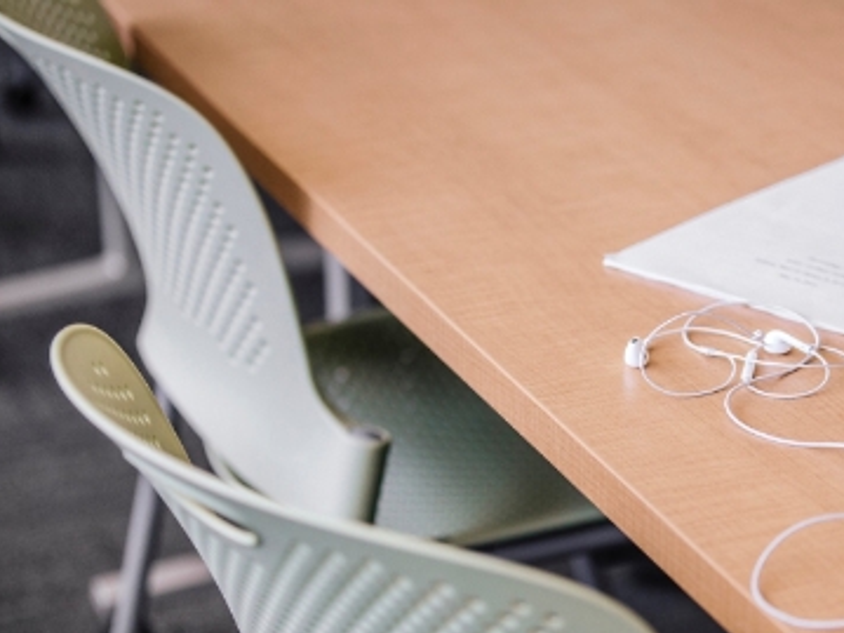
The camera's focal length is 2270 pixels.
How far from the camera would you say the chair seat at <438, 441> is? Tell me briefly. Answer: The camera is separated from the chair seat at <438, 441> by 1.89 m.
